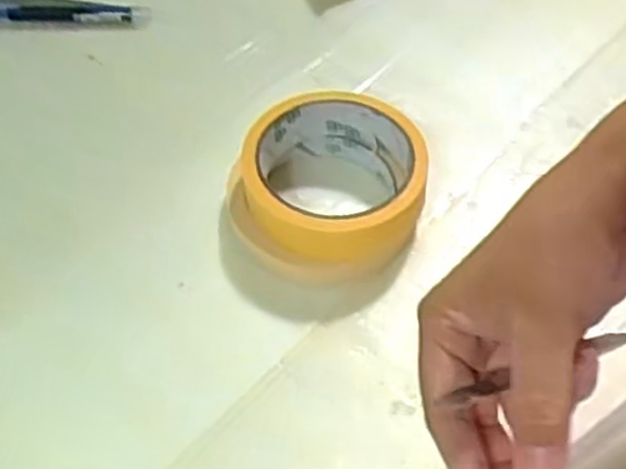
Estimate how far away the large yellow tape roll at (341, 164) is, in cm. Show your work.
Edges: (229, 180), (427, 180)
Actual size ~ 10.3 cm
Size in pixels = 427 - 229 = 198 px
Focal length ~ 840 px
Distance = focal length * actual size / size in pixels = 840 * 10.3 / 198 = 43.7 cm
